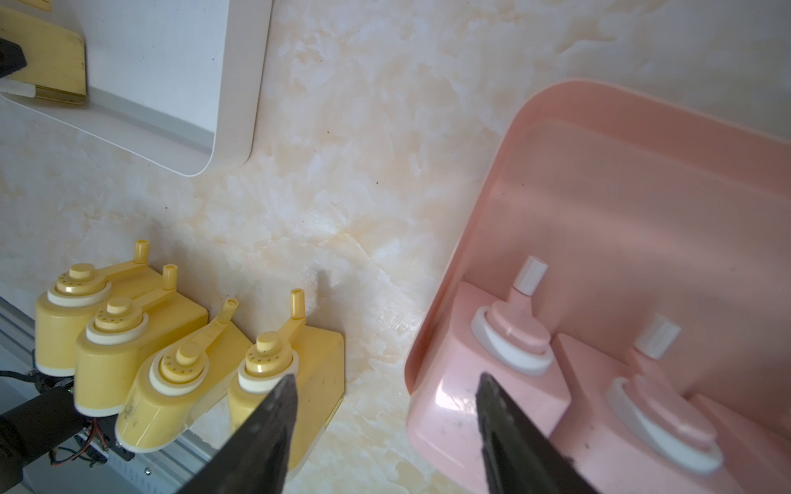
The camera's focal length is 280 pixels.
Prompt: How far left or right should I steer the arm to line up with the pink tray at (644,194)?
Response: Estimate: 13.9cm right.

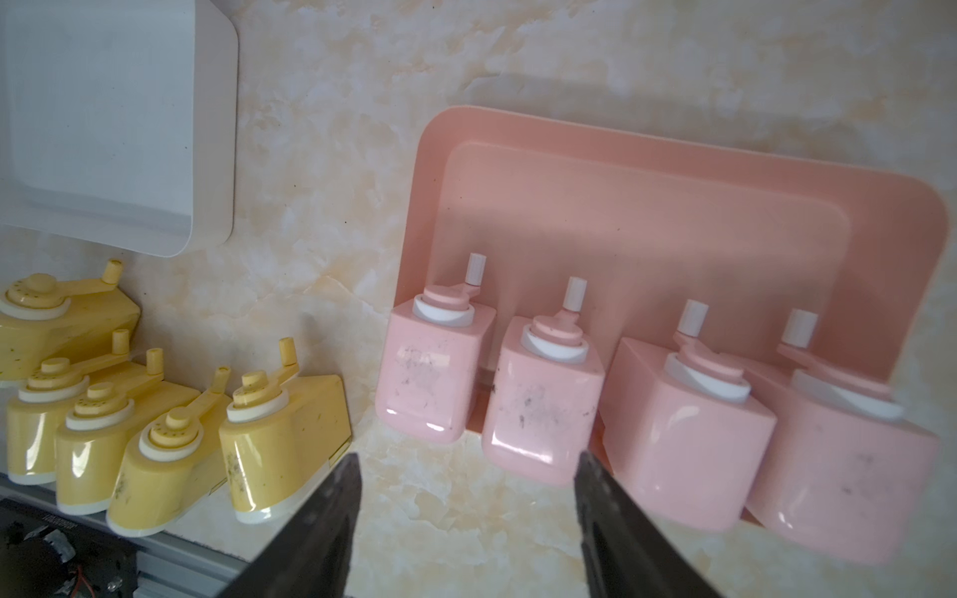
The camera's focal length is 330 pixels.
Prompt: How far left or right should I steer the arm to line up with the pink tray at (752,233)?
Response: Estimate: 17.5cm right.

